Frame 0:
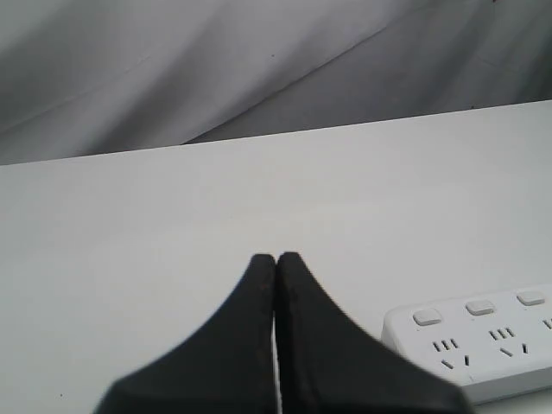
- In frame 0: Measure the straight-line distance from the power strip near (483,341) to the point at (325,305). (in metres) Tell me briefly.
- I get 0.247 m.
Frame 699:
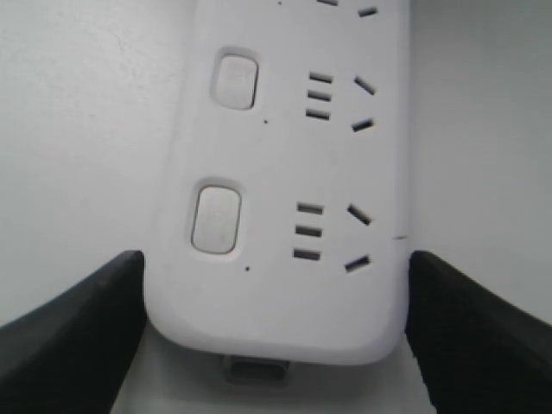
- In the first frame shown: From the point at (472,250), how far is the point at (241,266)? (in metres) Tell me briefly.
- Straight line: 0.221 m.
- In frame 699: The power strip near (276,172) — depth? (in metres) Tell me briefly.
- The power strip near (276,172) sits about 0.117 m away.
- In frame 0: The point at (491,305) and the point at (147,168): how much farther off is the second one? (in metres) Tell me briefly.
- The point at (147,168) is farther by 0.301 m.
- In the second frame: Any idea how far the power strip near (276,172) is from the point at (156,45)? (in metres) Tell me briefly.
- About 0.072 m, straight-line.
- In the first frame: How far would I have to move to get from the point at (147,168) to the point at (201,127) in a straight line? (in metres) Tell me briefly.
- The distance is about 0.288 m.
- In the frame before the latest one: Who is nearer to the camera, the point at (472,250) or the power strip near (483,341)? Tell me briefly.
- The power strip near (483,341) is closer.
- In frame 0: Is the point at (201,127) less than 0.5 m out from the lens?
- no
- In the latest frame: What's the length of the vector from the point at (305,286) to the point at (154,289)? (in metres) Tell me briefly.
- The distance is about 0.038 m.
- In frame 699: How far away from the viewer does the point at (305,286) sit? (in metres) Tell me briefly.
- Somewhere near 0.113 m.
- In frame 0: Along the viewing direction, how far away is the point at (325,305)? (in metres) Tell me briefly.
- Roughly 0.088 m.
